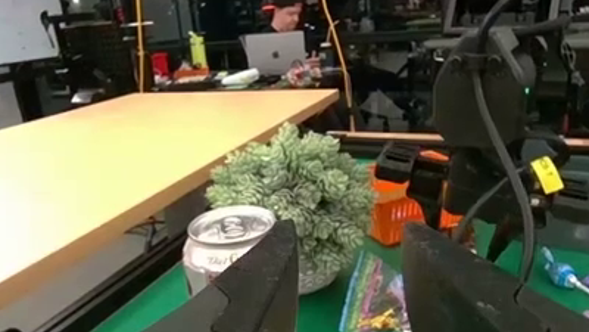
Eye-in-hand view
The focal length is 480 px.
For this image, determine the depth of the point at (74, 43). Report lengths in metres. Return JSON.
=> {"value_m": 2.41}
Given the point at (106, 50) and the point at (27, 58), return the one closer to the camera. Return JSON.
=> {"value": "point at (106, 50)"}
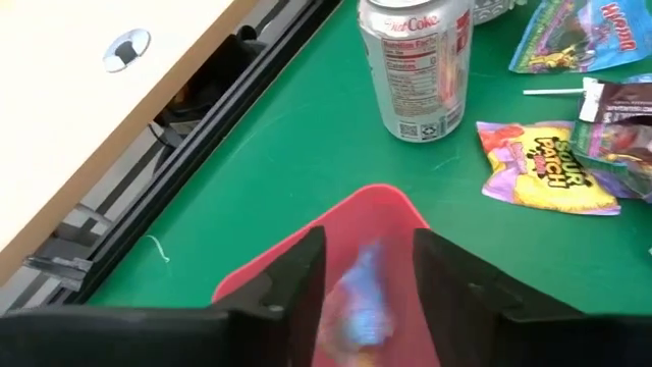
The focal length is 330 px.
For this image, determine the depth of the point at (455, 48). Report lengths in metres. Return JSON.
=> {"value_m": 0.18}
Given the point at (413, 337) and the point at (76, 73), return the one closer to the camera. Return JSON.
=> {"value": "point at (413, 337)"}
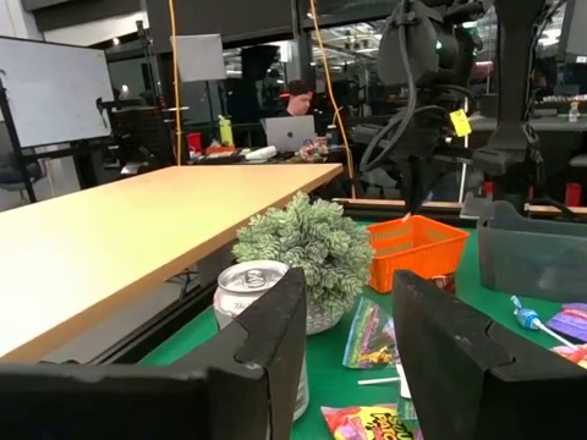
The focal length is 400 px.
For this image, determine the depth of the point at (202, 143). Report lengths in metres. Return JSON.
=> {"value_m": 2.98}
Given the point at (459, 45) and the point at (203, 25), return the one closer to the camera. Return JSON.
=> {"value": "point at (459, 45)"}
